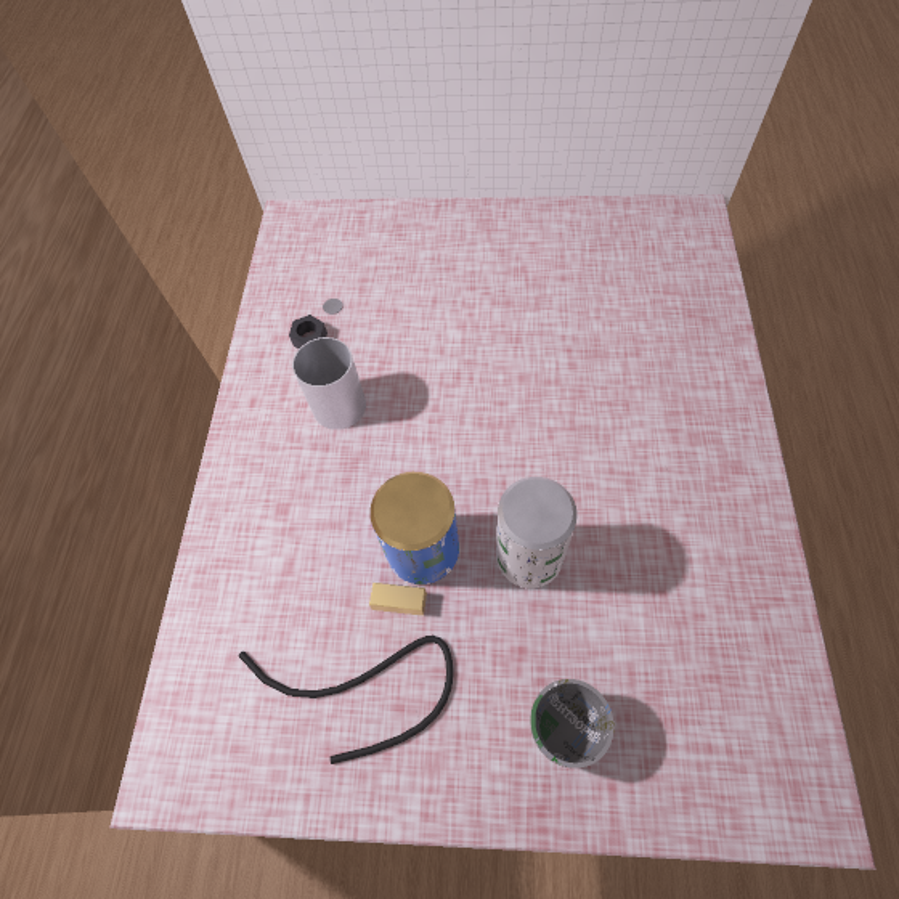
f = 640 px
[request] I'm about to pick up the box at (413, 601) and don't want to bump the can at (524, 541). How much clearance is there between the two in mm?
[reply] 75 mm
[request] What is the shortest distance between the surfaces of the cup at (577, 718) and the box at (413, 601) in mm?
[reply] 130 mm
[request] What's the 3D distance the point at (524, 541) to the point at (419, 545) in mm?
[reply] 87 mm
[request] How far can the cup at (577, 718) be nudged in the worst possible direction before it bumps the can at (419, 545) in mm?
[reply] 140 mm
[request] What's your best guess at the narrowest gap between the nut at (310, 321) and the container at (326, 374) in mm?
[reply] 57 mm
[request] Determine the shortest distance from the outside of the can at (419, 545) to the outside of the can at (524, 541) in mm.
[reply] 37 mm
